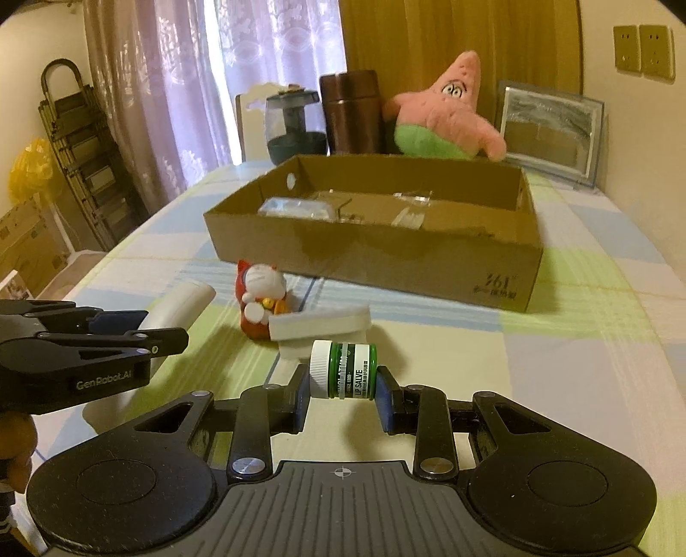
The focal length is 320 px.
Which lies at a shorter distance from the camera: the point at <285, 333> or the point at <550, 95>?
The point at <285, 333> is closer.
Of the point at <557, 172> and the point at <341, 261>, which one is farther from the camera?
The farther one is the point at <557, 172>.
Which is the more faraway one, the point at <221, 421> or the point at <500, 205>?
The more distant is the point at <500, 205>.
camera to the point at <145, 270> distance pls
The point at <145, 270> sits about 36.7cm away.
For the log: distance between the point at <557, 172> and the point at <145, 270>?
68.9cm
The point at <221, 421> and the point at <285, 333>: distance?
I'd say 11.4cm.
